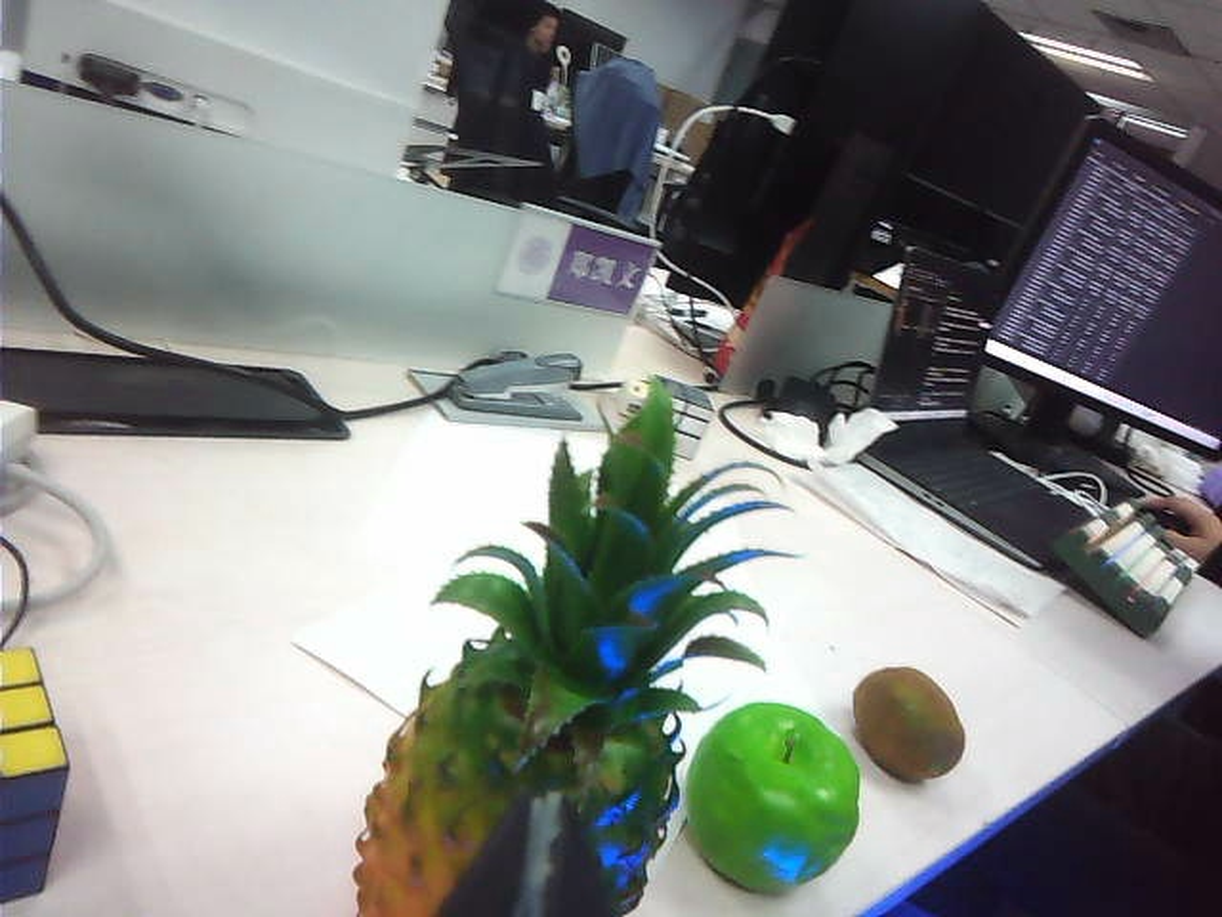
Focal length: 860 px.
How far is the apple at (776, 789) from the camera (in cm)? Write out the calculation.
Physical span ≈ 8.3 cm
Endpoints: (707, 862), (833, 731)
Apparent span = √((833 − 707)² + (862 − 731)²) = 182 px
Distance = focal length × physical span / apparent span = 860 × 8.3 / 182 = 39.2 cm
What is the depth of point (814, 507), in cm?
88.6
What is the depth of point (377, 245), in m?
0.74
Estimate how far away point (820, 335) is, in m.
1.20
